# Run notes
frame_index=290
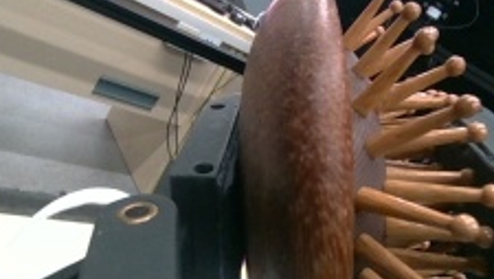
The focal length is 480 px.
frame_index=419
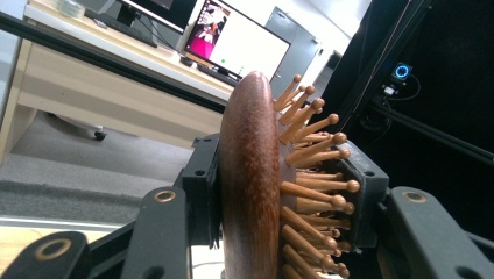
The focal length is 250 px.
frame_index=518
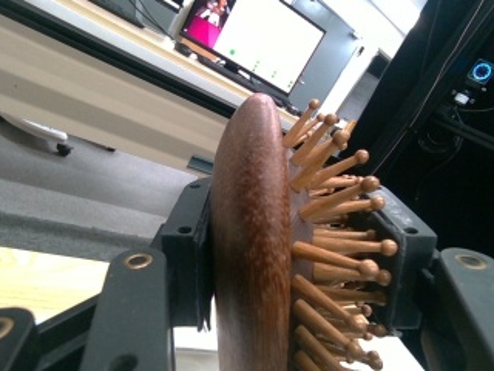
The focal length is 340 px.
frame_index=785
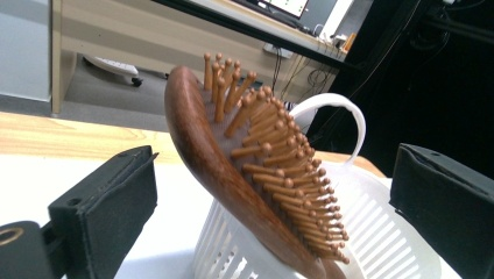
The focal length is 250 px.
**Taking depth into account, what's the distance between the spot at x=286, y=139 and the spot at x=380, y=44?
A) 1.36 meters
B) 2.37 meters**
A)

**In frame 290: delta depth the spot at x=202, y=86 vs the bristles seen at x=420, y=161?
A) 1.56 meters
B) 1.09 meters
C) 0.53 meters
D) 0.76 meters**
A)

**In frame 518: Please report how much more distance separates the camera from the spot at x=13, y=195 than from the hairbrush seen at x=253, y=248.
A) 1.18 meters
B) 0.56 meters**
A)

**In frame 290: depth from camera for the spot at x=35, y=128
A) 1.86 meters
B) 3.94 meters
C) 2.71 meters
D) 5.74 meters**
A)

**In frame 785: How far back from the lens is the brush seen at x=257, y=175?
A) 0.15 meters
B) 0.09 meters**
B)

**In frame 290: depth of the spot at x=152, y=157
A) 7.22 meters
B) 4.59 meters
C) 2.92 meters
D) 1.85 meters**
D)

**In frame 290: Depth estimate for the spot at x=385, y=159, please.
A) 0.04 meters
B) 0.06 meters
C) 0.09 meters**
C)

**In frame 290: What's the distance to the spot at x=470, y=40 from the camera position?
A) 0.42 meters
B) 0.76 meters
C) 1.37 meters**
C)

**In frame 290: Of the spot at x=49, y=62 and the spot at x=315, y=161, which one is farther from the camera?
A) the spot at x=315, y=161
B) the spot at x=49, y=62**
B)

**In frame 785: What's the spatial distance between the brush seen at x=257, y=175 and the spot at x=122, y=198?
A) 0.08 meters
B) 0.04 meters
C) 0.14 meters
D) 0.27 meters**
B)

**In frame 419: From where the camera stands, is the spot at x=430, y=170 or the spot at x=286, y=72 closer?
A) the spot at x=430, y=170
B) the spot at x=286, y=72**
A)

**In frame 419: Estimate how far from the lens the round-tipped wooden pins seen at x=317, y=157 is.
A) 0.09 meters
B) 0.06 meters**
A)

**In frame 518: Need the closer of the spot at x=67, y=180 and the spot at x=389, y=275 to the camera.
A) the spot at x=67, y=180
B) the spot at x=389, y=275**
B)

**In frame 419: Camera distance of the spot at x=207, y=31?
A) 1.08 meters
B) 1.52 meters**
B)

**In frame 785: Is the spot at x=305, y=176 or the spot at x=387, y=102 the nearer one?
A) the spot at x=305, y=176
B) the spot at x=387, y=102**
A)

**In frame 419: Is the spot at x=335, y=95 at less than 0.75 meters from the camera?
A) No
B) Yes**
A)

